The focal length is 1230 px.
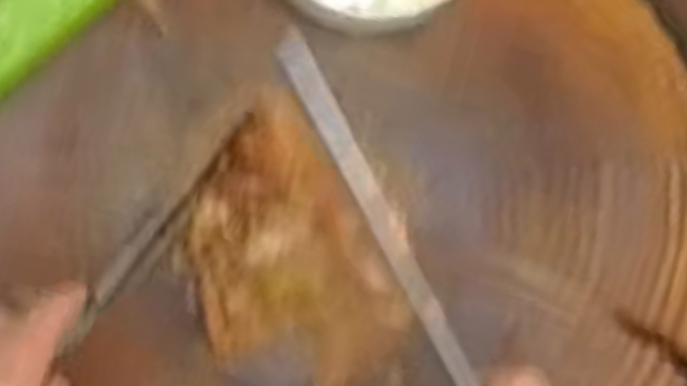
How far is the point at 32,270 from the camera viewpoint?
55.4cm

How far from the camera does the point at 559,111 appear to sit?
0.605 metres

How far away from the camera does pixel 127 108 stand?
1.886 ft

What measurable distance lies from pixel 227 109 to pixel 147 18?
2.29 inches

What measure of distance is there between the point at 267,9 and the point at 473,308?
17.3 centimetres

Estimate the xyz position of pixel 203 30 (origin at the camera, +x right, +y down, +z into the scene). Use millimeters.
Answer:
(-67, -79, 591)

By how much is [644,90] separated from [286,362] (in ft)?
0.711

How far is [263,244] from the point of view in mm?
555

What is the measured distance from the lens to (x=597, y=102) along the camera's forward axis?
23.97 inches

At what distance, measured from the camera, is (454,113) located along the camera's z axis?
597 millimetres

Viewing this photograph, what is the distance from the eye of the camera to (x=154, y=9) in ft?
1.917

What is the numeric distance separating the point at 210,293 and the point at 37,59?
0.134 meters

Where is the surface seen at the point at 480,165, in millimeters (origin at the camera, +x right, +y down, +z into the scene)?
(64, -13, 594)

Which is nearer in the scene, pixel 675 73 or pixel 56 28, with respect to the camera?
pixel 56 28

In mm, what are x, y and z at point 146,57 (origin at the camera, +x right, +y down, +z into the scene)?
(-94, -64, 581)

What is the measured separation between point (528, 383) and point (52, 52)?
262mm

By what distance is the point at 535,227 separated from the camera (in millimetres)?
595

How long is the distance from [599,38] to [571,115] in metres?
0.040

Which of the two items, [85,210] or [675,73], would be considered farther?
[675,73]

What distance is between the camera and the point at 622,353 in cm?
58.9
